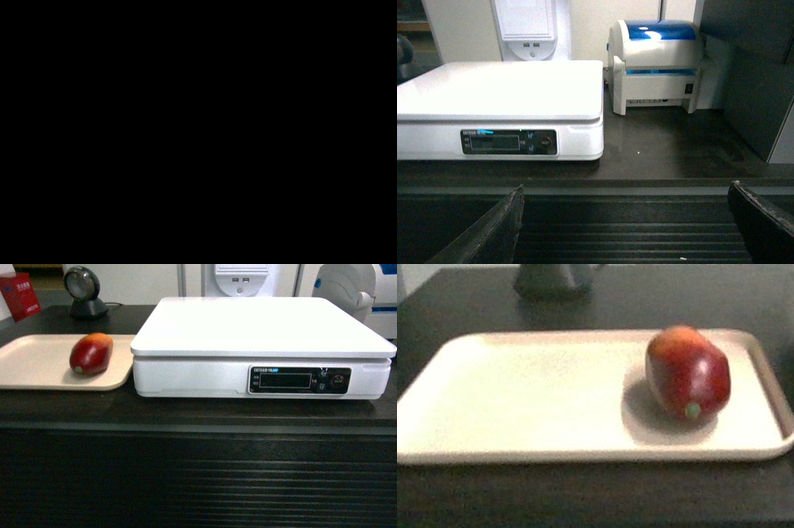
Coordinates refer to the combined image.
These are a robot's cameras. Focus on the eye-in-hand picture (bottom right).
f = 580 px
1. I'm about to grab the dark red mango @ x=687, y=373. How wide is it? I need it in metres.
0.062 m
2. I want to know how far the dark red mango @ x=687, y=373 is from the camera. I need it in metres.
0.402 m
3. the depth at the beige tray @ x=510, y=397? I need it in metres.
0.478 m
